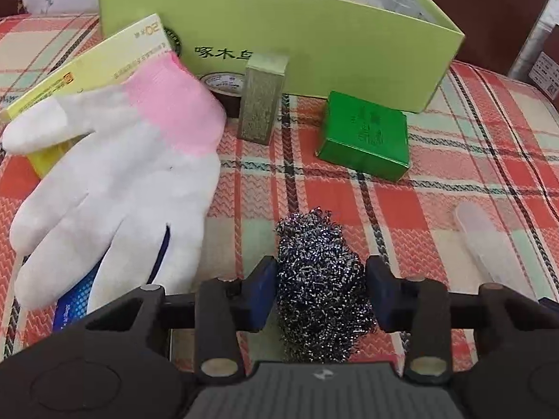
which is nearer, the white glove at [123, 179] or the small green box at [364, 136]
The white glove

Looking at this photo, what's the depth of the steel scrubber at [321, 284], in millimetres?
131 mm

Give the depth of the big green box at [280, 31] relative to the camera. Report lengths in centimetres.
23.0 cm

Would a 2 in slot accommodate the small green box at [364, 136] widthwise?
No

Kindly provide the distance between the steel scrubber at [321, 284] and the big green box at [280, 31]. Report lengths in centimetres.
17.5 cm

